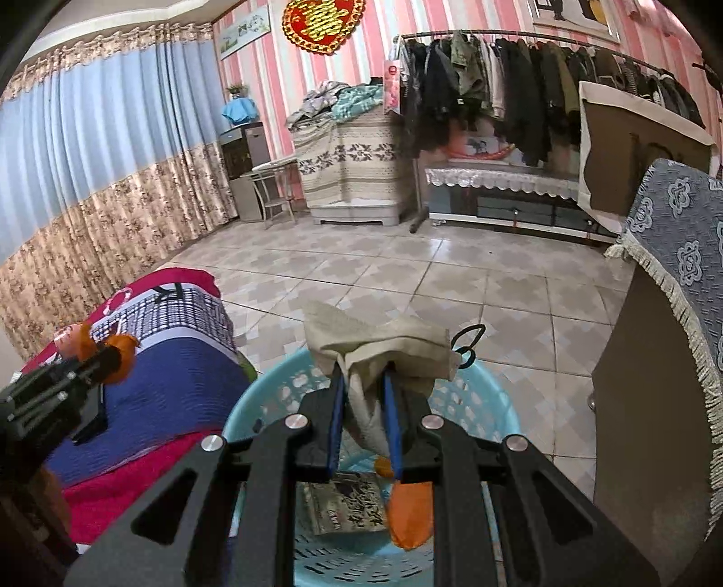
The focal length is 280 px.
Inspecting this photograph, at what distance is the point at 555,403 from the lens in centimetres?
63.7

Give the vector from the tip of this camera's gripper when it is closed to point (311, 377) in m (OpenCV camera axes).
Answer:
(-0.057, 0.051, 0.159)

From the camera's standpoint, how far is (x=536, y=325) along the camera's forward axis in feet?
3.00

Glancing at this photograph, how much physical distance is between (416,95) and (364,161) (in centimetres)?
58.1

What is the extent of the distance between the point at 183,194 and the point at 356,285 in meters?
2.17

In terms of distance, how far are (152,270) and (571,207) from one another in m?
3.42

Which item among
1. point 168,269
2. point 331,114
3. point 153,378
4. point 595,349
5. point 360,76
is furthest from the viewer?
point 360,76

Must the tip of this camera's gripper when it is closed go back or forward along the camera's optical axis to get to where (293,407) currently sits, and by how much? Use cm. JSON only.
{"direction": "forward", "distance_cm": 15.1}

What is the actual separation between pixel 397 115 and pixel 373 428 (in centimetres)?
185.1

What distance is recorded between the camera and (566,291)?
1037 millimetres

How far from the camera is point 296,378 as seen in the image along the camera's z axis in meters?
0.28

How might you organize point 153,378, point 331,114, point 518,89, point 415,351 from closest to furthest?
point 415,351, point 153,378, point 518,89, point 331,114

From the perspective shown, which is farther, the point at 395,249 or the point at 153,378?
the point at 395,249

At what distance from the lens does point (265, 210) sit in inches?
100.11

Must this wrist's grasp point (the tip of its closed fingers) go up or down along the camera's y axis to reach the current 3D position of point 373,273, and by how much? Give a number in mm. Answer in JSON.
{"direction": "up", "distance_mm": 153}

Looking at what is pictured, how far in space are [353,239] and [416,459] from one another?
5.935ft

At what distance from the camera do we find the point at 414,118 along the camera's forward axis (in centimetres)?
131.7

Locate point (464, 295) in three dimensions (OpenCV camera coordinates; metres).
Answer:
(0.438, -0.006, 1.144)

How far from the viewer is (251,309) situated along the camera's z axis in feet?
4.22

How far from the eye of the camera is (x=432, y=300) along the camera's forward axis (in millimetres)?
1146

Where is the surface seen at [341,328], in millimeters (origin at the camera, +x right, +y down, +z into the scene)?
(-10, 14, 125)

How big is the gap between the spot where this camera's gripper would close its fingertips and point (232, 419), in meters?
0.16

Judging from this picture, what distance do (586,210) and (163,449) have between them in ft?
5.73

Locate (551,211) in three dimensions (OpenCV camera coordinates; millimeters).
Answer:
(1178, -529, 1384)

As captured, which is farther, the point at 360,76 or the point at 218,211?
the point at 218,211

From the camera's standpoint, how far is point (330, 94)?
157.8 centimetres

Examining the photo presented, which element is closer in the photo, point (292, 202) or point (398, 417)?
point (398, 417)
